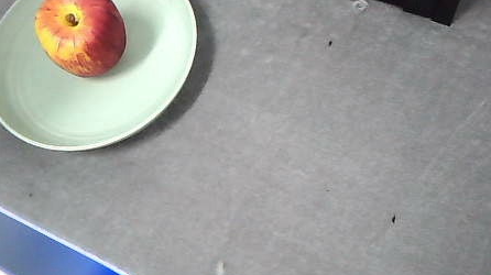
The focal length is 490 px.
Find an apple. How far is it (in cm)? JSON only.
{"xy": [80, 29], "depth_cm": 40.3}
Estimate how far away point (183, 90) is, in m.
0.445
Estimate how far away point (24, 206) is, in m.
0.432
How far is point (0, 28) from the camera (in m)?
0.469
